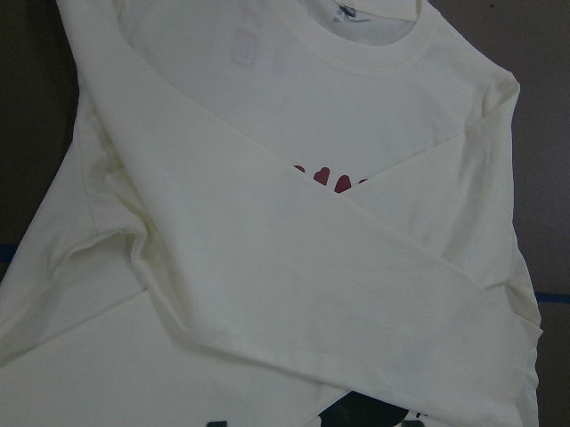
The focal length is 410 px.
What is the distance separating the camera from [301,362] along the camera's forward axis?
0.30 meters

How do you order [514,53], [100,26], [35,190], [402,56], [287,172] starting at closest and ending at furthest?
[35,190], [100,26], [287,172], [402,56], [514,53]

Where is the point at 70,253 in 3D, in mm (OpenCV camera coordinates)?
(-123, 21, 238)

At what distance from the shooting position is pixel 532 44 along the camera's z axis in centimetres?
49.9

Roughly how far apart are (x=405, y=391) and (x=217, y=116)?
0.27m

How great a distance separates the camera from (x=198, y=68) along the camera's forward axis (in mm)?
292

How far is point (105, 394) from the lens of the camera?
23.9 cm

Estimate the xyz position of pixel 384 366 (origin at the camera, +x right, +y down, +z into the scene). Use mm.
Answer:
(80, 122, 336)

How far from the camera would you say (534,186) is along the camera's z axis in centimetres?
46.5

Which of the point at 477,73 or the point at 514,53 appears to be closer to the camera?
the point at 477,73

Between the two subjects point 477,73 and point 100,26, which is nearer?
point 100,26

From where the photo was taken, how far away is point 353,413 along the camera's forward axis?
1.033ft

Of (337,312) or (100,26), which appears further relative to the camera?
(337,312)

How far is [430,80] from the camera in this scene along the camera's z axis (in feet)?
1.33

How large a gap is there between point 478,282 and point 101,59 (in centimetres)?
37.0

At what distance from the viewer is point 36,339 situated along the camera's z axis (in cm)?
22.6

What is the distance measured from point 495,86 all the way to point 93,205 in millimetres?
425

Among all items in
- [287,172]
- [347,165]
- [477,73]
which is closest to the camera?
[287,172]

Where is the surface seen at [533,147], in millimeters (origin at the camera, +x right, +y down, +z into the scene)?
(283, -79, 472)

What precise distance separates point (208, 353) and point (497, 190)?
1.104 feet

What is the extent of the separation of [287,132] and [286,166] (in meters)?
0.03

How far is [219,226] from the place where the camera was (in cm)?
28.4

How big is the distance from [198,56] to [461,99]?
275mm
